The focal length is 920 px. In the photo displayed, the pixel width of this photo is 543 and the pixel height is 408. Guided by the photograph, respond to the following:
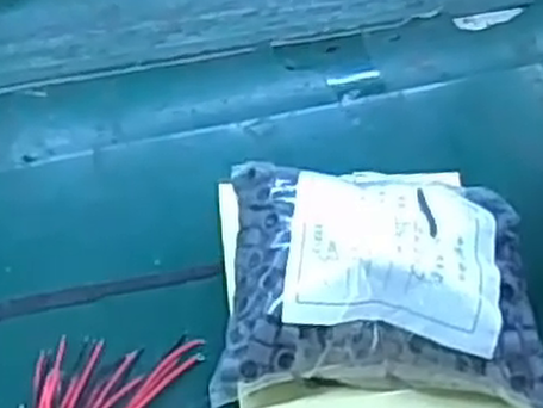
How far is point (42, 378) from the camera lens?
0.381m

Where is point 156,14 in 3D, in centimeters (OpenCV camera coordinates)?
(-6.6, -10.8, 52.4)

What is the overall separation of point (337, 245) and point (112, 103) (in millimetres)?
164

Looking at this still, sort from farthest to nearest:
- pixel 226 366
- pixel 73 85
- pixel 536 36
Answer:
pixel 536 36 > pixel 73 85 > pixel 226 366

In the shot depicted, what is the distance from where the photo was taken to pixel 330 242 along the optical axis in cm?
37.1

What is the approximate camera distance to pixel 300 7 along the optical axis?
0.538 metres

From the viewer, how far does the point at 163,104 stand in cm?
47.6

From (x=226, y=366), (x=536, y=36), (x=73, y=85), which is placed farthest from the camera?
(x=536, y=36)

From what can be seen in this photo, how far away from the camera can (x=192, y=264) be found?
1.382ft

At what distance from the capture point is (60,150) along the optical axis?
45.3cm

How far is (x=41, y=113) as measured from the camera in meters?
0.463

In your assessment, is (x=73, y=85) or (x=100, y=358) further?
(x=73, y=85)

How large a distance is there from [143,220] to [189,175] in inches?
1.27

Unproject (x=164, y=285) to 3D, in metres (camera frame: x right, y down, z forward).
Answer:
(-0.047, 0.035, 0.416)

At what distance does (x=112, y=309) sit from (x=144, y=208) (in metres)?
0.054

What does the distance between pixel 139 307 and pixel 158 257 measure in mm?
26

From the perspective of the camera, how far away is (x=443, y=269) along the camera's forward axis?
0.367 meters

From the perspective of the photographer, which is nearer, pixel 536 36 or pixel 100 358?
pixel 100 358

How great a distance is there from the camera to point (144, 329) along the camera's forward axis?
40.1cm

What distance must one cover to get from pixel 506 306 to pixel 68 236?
0.195m

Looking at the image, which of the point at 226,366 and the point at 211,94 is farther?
the point at 211,94

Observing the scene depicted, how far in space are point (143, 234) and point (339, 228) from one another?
0.340 feet

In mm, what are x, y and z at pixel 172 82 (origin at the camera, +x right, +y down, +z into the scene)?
(-52, -64, 484)
